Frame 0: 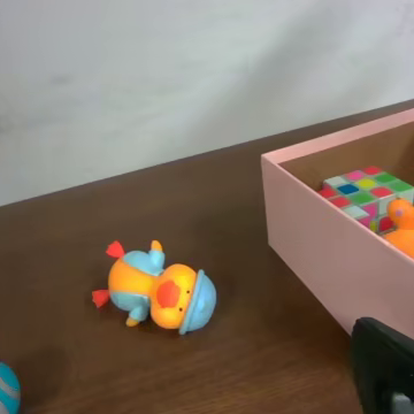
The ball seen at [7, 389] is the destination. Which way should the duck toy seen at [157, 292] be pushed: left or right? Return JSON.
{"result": "left"}
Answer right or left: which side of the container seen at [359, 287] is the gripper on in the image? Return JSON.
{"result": "left"}
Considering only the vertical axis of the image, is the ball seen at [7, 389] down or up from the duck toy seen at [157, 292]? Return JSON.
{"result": "down"}
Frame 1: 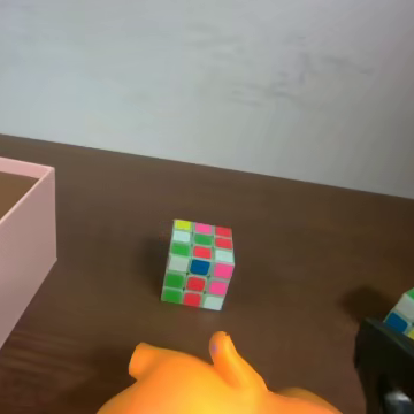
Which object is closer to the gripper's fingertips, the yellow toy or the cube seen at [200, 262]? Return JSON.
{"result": "yellow toy"}
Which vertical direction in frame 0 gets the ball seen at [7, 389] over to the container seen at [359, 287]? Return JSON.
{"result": "up"}
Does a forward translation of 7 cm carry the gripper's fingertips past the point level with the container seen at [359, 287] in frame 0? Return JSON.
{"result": false}
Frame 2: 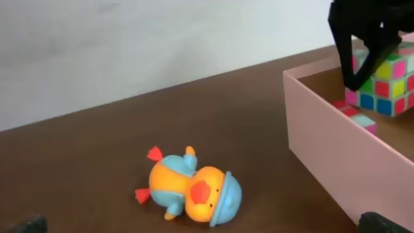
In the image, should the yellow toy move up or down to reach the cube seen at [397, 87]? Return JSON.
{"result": "up"}
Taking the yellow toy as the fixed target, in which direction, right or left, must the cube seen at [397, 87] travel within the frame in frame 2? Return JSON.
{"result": "left"}
